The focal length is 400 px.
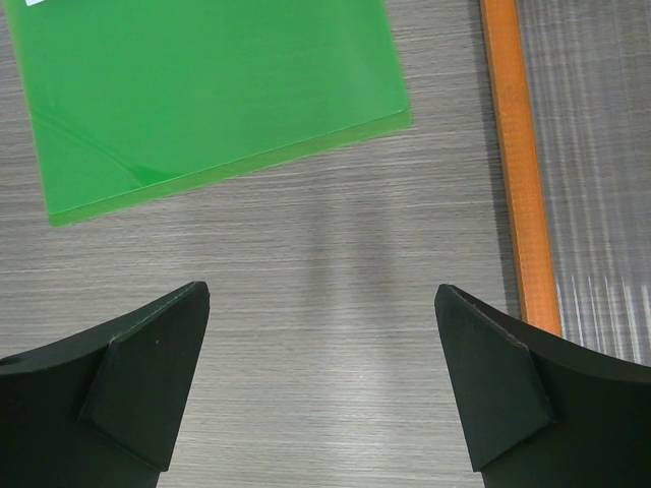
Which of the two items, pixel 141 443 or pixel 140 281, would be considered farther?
pixel 140 281

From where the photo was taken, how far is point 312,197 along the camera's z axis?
301 millimetres

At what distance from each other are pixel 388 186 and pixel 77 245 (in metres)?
0.260

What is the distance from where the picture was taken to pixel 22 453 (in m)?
0.063

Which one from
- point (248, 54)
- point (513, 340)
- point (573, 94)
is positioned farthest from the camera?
point (248, 54)

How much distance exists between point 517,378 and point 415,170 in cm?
22.0

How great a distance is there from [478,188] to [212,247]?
20.4 cm

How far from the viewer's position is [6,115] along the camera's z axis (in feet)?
1.143

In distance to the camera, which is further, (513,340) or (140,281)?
(140,281)

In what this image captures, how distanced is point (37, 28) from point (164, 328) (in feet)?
1.240

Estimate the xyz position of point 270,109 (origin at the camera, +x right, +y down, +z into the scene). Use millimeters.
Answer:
(-44, -104, 308)

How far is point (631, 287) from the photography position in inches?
10.24

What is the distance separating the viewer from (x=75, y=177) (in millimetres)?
334

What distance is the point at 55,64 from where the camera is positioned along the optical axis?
34.1 centimetres

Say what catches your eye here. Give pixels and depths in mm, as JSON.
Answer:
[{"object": "green mat", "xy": [203, 92], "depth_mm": 318}]

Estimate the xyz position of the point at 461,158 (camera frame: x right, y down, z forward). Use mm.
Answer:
(96, -61, 284)

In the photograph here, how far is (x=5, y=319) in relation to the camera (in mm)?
338

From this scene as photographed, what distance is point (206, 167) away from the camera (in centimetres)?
31.5
